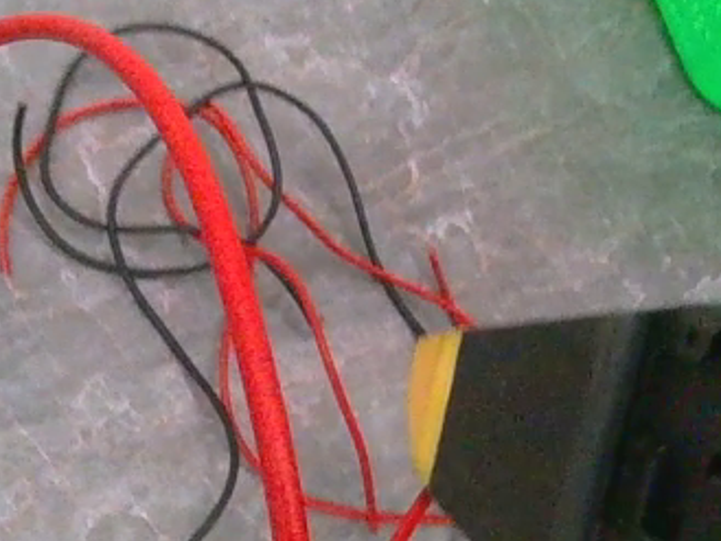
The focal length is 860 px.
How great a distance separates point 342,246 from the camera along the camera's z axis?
35.6 centimetres

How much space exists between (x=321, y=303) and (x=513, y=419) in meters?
0.184

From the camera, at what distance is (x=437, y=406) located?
0.179 meters

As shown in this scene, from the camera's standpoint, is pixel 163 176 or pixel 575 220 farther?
pixel 575 220

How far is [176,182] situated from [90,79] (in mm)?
57

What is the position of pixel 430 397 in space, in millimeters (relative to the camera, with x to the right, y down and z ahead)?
(14, 27, 181)

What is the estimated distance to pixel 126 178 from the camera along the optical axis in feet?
1.106

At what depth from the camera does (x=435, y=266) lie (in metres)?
0.365

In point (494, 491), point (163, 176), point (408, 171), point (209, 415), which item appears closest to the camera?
point (494, 491)

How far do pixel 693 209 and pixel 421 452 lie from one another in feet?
0.956

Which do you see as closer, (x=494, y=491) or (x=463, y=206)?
(x=494, y=491)

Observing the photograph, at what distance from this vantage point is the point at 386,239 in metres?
0.364

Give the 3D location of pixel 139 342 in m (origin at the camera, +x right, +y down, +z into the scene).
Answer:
(-0.082, 0.027, 0.313)

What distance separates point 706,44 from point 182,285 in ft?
0.911

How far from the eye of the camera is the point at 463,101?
1.330 ft

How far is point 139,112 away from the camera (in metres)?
0.350

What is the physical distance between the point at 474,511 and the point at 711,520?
0.046 metres

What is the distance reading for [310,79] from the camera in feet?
1.257

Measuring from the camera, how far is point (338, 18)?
15.81 inches

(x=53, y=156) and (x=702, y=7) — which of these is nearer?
(x=53, y=156)

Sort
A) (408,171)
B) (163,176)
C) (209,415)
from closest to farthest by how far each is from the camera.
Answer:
(209,415) → (163,176) → (408,171)

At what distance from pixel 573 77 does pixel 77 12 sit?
23.5cm

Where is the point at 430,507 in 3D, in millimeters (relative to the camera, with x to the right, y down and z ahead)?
(26, 90, 325)
